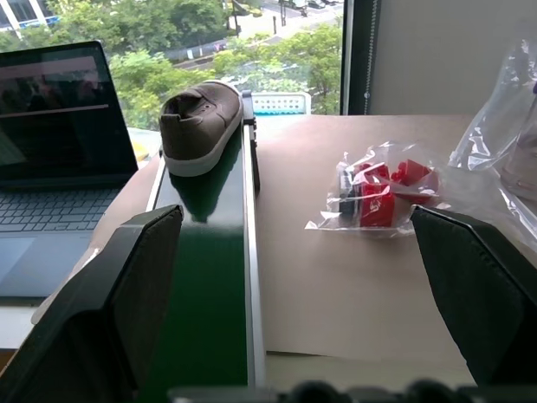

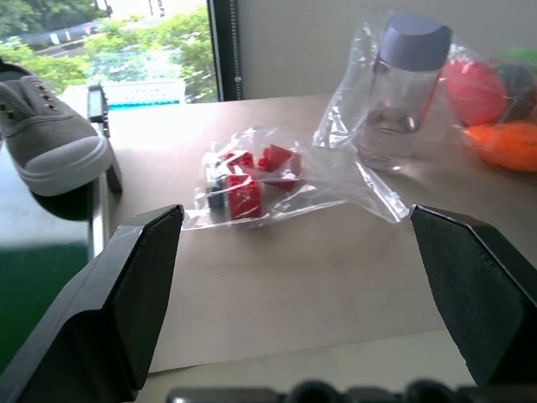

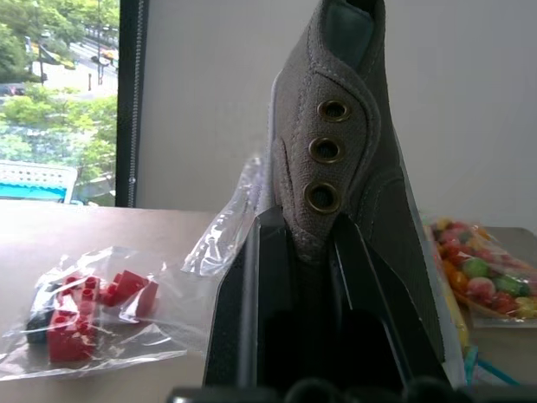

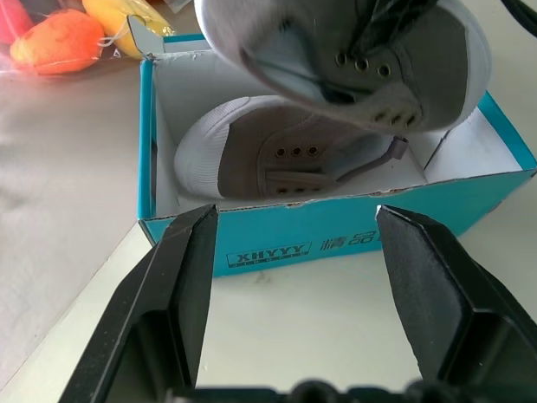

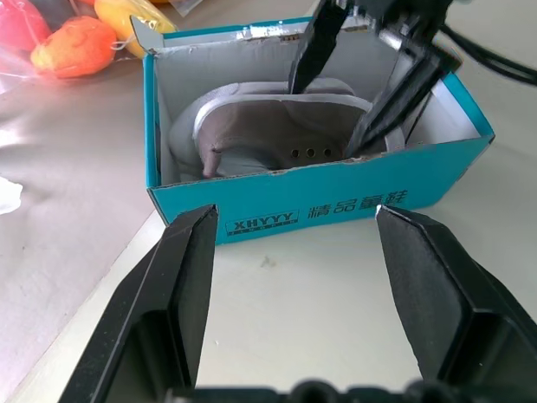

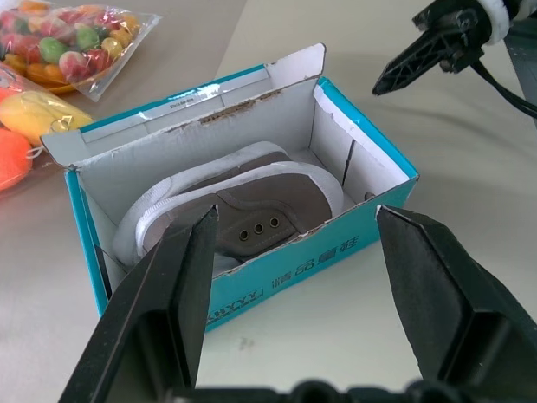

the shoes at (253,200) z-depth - 23.0 cm.
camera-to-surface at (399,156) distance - 22.5 cm.
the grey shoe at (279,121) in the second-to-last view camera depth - 21.5 cm.
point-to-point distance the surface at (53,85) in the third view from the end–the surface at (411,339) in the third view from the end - 32.0 cm.
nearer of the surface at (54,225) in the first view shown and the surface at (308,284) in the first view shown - The surface at (308,284) in the first view shown.
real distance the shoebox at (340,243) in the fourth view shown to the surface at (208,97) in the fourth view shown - 12.4 cm.
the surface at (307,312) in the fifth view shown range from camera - 22.8 cm.
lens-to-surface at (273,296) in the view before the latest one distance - 23.3 cm.
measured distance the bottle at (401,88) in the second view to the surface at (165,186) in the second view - 25.5 cm.
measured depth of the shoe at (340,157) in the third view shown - 7.9 cm.
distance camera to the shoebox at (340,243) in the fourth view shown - 20.7 cm.
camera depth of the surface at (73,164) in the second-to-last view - 27.5 cm.
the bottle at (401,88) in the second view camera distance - 31.9 cm.
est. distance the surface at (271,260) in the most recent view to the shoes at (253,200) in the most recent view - 4.9 cm.
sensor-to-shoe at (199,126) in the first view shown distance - 31.2 cm.
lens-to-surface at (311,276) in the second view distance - 28.3 cm.
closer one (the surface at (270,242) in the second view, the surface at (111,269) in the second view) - The surface at (111,269) in the second view.
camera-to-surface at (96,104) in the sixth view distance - 37.0 cm.
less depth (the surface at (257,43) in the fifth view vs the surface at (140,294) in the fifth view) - The surface at (140,294) in the fifth view.
